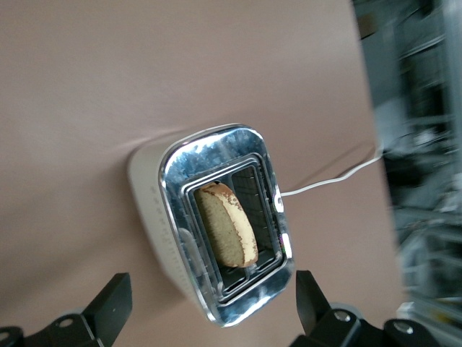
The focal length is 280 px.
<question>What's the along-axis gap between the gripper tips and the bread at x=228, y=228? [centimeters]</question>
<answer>~14.3 centimeters</answer>
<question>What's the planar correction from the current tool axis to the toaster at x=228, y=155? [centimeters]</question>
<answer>right: 0.7 centimeters, up: 6.3 centimeters</answer>
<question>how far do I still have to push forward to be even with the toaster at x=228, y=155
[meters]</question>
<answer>~0.180 meters</answer>
